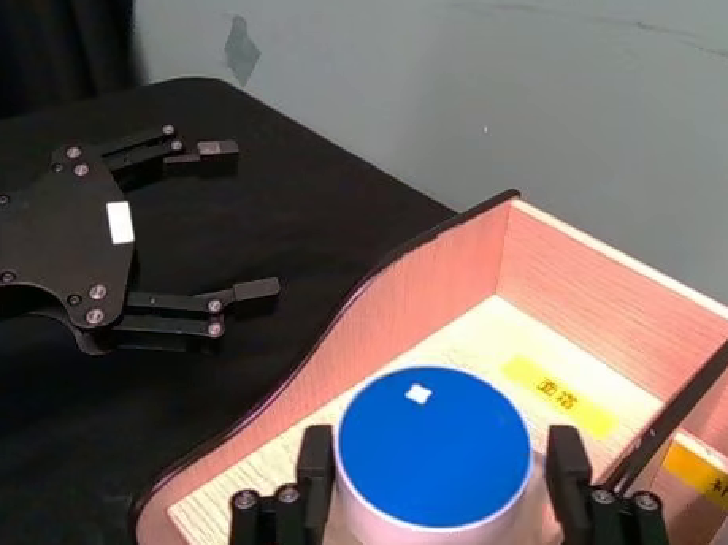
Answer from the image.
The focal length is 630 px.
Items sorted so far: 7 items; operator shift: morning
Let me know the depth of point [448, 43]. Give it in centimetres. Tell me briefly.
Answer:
Maybe 45.3 centimetres.
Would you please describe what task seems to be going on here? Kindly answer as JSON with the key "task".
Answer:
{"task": "moving a round blue-topped container into or out of a wooden compartment"}
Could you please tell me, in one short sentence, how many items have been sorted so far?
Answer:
So far, 7 items have been sorted.
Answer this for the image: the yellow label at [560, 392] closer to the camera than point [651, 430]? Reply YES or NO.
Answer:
NO.
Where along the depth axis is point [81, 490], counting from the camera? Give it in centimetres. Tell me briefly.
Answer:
That's 31.5 centimetres.
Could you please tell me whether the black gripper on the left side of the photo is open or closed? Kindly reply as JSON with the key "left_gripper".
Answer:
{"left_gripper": "open"}
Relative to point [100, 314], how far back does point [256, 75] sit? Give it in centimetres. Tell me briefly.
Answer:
Point [256, 75] sits 43.9 centimetres further back.
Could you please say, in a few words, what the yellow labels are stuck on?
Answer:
The wooden organiser
